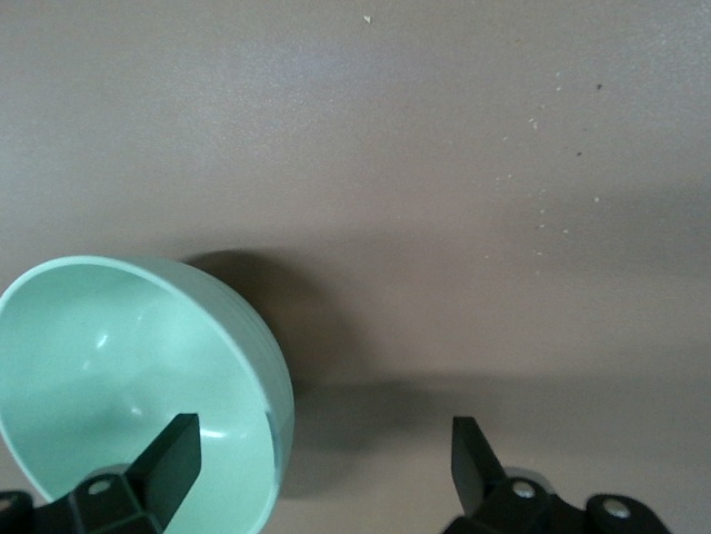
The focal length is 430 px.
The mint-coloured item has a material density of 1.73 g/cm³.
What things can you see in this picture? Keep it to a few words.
Mint green bowl, black gripper fingers, grey surface, small crumbs
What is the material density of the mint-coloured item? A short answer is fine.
1.73 g/cm³
Relative to the claw's center line in the wrist camera, how far up or down is the green bowl located at (112, 366), in cm?
0.3 cm up
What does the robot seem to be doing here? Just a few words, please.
Gripping or handling a bowl
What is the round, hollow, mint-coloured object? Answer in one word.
Bowl
How far should you strafe to line up with the green bowl located at (112, 366), in cm?
11.5 cm to the left
